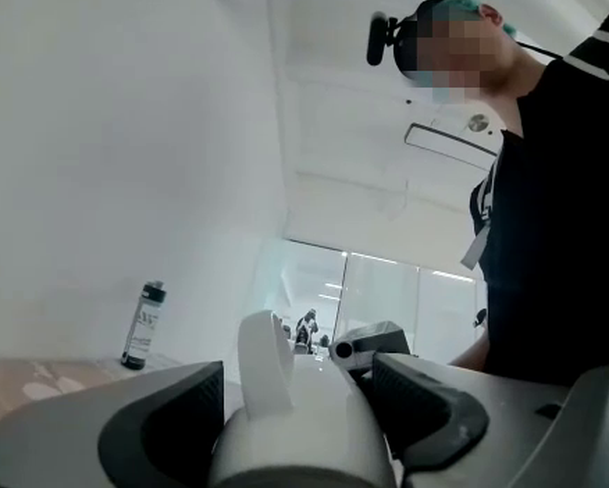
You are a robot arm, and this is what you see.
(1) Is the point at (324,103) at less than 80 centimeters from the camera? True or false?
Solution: False.
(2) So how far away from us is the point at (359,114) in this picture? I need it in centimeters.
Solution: I'd estimate 211.0 centimeters.
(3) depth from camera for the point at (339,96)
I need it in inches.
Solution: Its depth is about 76.9 inches.
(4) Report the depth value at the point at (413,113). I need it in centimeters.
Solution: Roughly 188.5 centimeters from the viewpoint.
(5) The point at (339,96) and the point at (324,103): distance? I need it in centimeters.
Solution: About 19.5 centimeters apart.
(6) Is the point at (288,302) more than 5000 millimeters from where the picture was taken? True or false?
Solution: False.
